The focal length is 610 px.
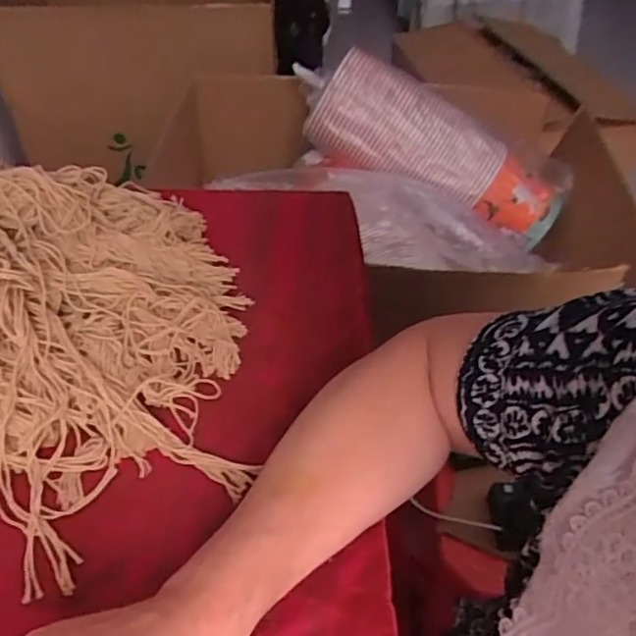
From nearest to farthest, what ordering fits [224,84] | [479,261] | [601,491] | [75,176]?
[601,491] < [75,176] < [479,261] < [224,84]

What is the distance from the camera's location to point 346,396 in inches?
14.45

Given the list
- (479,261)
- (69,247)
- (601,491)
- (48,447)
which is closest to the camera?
(601,491)

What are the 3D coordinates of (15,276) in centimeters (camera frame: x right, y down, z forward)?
(-21.1, -2.9, 42.4)

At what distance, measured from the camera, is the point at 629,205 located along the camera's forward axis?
1044mm

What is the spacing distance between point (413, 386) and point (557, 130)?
123.5 cm

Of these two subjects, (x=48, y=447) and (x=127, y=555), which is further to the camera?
(x=48, y=447)

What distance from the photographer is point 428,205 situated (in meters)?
0.904

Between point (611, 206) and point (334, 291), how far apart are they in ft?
2.380

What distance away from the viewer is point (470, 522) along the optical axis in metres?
0.714

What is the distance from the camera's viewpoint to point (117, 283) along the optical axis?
482 mm

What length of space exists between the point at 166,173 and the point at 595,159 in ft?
3.421

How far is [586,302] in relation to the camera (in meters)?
0.319

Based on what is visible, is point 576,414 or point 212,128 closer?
point 576,414

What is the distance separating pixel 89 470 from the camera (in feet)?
1.294

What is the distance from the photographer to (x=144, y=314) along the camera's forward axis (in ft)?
1.533

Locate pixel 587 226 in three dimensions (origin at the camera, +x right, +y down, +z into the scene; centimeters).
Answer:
(46.4, -15.8, 104.8)

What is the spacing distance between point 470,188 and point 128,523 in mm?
830

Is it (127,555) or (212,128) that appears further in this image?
(212,128)

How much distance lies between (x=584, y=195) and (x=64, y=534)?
985mm

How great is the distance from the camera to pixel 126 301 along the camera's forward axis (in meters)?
0.474

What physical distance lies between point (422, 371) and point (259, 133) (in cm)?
121.3

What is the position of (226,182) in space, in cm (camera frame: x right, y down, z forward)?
(-15.7, -23.3, 104.0)
